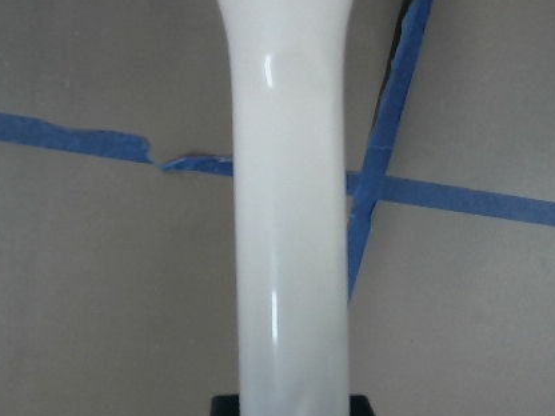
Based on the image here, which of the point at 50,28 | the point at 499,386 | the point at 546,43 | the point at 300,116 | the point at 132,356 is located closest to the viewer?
the point at 300,116

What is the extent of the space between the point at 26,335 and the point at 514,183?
199 mm

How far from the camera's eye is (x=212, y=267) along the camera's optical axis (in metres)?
0.239

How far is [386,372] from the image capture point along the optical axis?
268 millimetres

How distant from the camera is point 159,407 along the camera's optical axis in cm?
25.8

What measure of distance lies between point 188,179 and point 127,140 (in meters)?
0.026

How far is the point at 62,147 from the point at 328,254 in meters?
0.121

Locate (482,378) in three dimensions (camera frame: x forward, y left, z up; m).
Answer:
(0.278, -0.090, -0.075)

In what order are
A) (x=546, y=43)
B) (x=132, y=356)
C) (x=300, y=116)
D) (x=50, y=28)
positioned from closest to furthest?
(x=300, y=116) → (x=50, y=28) → (x=546, y=43) → (x=132, y=356)

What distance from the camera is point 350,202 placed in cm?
23.6

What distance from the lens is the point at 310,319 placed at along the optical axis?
134 mm

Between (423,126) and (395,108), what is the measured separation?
13 millimetres

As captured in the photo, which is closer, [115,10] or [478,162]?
[115,10]

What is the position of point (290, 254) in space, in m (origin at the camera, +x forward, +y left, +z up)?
(0.133, -0.003, -0.010)

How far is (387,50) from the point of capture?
21.3 centimetres

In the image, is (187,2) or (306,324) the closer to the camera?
(306,324)

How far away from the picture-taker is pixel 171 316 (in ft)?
0.799

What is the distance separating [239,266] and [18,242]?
12.2 cm

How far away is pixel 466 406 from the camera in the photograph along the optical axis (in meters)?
0.282

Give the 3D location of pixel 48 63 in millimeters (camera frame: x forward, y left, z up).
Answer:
(203, 76, 48)

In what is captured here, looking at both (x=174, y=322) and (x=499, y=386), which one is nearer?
(x=174, y=322)

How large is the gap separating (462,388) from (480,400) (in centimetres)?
1.2

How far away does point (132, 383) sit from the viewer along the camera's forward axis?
25.2 centimetres
